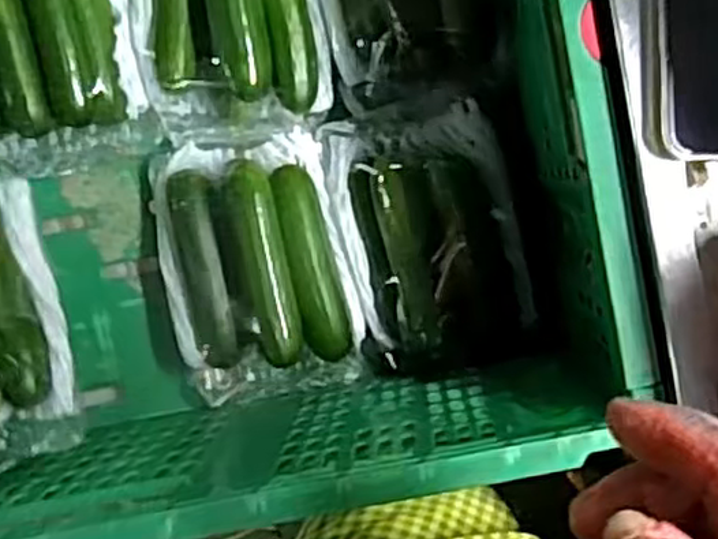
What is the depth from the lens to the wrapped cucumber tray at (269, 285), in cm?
58.2
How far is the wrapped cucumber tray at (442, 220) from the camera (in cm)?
58.5
